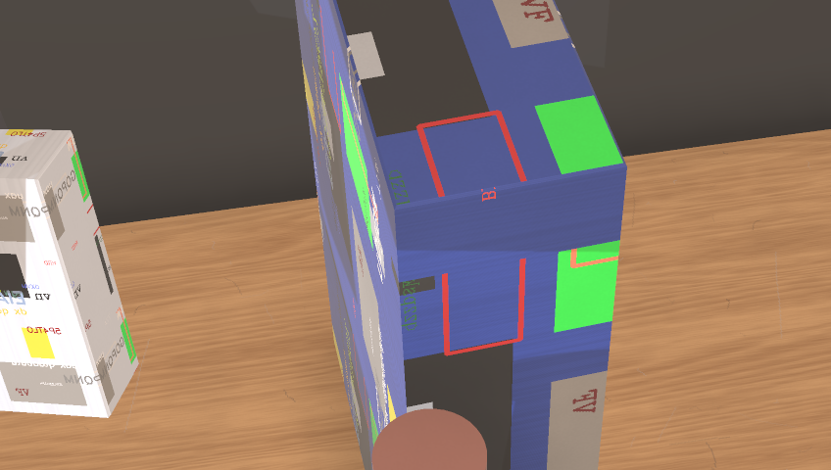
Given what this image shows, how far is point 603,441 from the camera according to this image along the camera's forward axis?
27.17 inches

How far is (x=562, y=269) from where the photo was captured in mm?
420

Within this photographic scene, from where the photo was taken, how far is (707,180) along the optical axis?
0.791 metres

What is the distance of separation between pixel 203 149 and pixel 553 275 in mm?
384

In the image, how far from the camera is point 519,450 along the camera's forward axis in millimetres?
479

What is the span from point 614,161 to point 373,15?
3.30 inches

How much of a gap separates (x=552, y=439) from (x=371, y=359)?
84mm

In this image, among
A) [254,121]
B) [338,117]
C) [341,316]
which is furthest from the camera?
[254,121]

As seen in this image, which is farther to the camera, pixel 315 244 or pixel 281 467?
pixel 315 244

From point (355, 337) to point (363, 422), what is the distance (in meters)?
0.058

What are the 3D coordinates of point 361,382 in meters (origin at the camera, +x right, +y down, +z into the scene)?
(-0.021, 0.056, 0.608)

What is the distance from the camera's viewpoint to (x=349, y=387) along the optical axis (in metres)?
0.683

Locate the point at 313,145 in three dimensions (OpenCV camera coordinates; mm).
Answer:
(-40, -35, 626)

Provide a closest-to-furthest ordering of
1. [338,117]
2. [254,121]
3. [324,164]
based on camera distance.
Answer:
[338,117] → [324,164] → [254,121]

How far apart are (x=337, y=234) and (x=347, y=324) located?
5.1 centimetres

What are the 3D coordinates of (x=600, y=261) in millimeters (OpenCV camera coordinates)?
(49, 7, 421)

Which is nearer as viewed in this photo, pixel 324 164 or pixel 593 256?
pixel 593 256

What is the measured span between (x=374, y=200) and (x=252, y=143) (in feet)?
1.165

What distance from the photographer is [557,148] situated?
1.310 ft

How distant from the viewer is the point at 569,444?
48.3 centimetres

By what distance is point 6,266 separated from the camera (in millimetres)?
463

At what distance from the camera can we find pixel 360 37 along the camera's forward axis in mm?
429
